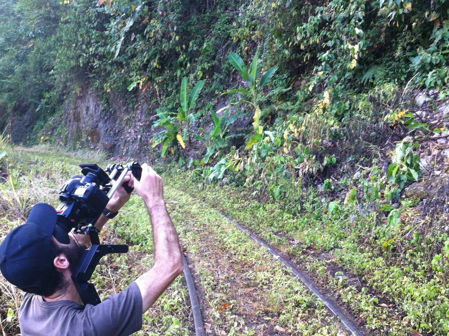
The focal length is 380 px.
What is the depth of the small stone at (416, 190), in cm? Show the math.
Endpoints: (404, 190), (428, 190)
Physical size ≈ 34.8 cm
Size in the image = 428 - 404 = 24 px
Distance from the camera = focal length · physical size / size in the image = 380 · 34.8 / 24 = 551.0 cm
